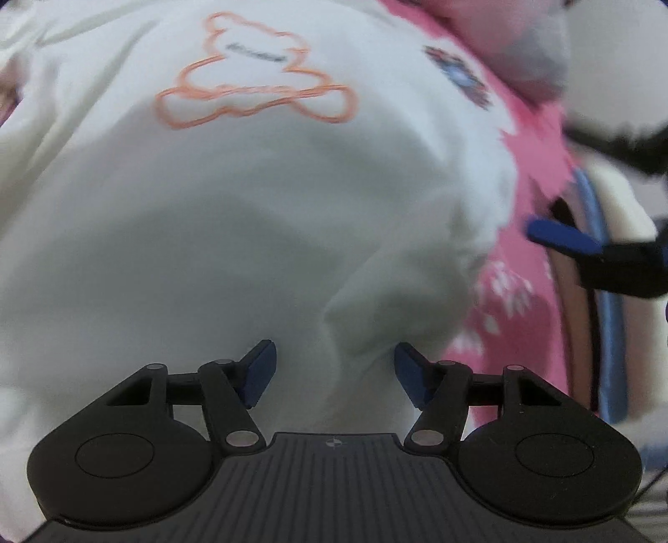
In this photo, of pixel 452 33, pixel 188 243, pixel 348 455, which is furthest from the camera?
pixel 452 33

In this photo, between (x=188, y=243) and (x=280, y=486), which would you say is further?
(x=188, y=243)

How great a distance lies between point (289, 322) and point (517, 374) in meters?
0.110

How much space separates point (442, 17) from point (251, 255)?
22.56 inches

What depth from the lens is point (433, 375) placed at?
0.105 metres

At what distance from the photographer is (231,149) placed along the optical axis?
16.7 centimetres

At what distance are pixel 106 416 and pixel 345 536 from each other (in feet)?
0.221

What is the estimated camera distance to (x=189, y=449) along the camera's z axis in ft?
0.184

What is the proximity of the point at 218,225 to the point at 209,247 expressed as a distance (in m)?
0.013

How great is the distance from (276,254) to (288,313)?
0.104ft

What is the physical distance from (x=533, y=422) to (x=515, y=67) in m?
0.681

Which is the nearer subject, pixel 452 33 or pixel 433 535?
pixel 433 535

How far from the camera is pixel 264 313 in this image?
15.4 centimetres

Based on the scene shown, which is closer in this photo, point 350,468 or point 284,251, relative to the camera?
point 350,468

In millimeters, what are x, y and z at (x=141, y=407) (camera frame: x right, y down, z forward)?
(-54, 36, 67)

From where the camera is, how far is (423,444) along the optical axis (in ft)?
0.201

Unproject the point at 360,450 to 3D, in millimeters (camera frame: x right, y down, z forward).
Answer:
(4, 38, 60)

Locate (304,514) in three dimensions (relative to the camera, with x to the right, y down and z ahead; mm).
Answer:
(-6, 41, 42)

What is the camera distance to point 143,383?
83 millimetres

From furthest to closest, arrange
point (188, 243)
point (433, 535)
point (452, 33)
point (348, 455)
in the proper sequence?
point (452, 33) > point (188, 243) > point (348, 455) > point (433, 535)

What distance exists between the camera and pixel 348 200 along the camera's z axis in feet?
0.622

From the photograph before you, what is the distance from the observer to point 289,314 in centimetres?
15.8

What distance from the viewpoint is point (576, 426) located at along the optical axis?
0.056 meters
